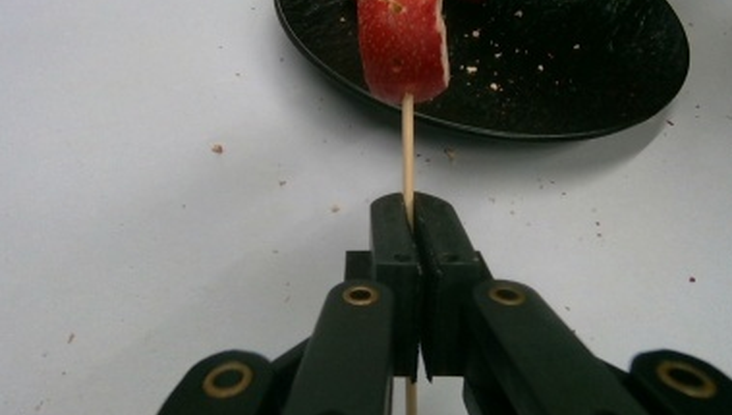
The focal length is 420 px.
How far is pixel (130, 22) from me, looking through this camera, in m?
0.216m
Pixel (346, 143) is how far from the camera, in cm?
17.9cm
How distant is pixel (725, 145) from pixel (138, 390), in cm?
26.0cm
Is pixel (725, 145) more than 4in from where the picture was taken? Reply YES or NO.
YES
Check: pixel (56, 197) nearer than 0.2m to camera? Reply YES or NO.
YES
